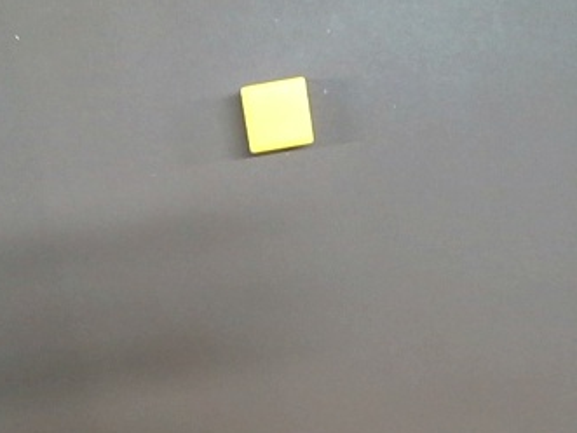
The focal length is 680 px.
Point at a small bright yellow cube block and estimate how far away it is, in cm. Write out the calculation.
Position in the image: (278, 107)
Opposite edges: (244, 120), (310, 110)
Size in pixels = √((310 - 244)² + (120 - 110)²) = 67 px
Actual size ≈ 5.2 cm
Distance = focal length · actual size / size in pixels = 680 · 5.2 / 67 = 52.8 cm
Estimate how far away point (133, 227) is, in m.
0.592
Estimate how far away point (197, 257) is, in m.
0.598
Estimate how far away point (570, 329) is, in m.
0.609
